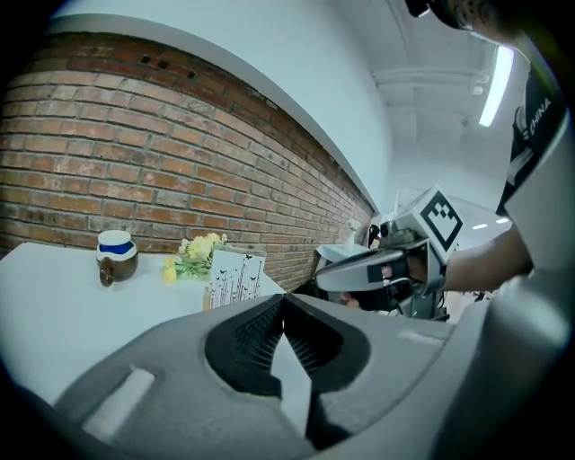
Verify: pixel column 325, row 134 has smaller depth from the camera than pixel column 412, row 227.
Nope

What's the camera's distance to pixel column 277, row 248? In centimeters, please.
82.1 cm

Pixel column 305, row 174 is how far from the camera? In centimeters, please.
80.9 cm

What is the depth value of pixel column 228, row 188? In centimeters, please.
52.1 cm

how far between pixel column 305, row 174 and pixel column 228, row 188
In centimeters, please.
49.1 cm

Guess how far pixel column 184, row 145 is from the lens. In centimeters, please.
36.0 cm

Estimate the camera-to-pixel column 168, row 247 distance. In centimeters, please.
41.3 cm

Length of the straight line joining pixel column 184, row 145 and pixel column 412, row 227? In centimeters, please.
62.8 cm

